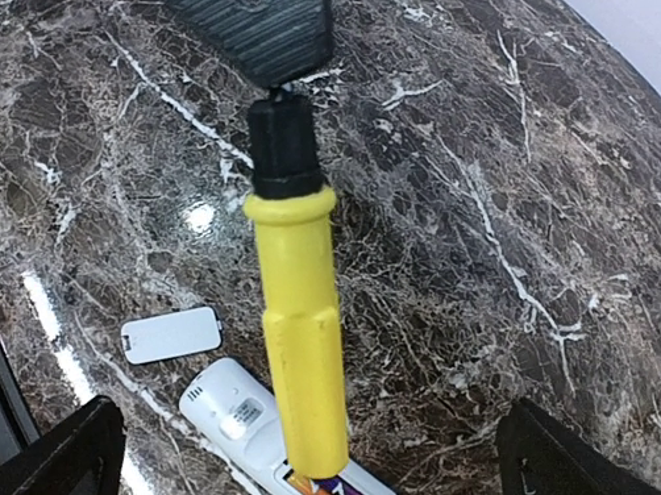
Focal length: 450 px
In the camera image, does the white remote control fail to be on the gripper's right?
Options: no | yes
yes
Reading the photo right to left like a line of Arabic text, do you come to the white remote control before or after the photo's centre?
Options: before | after
after
